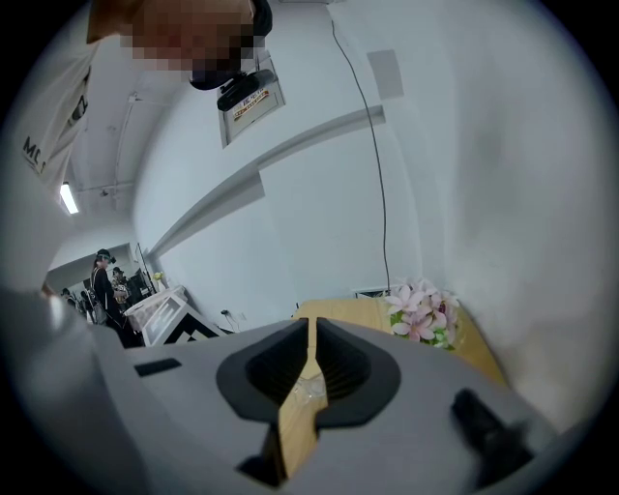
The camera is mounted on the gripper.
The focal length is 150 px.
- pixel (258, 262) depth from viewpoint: 99.9 centimeters
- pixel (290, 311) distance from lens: 103.6 centimeters
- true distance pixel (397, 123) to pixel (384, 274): 63.3 centimeters
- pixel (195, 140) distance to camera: 78.5 centimeters
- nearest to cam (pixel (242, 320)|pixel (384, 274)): Pixel (384, 274)
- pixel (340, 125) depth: 50.5 centimeters
